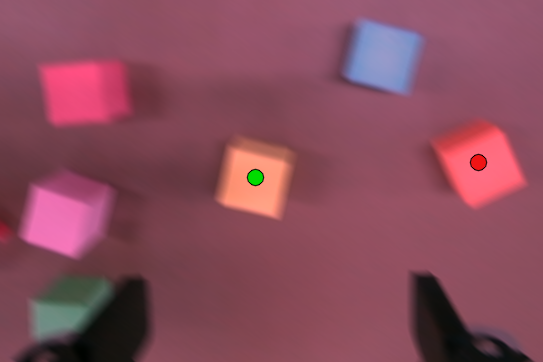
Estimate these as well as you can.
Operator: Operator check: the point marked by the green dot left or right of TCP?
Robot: left
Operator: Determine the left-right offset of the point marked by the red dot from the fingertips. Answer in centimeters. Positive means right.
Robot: +18.5
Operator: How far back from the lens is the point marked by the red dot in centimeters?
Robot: 45.3
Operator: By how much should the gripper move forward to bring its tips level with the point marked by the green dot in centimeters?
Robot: 29.2
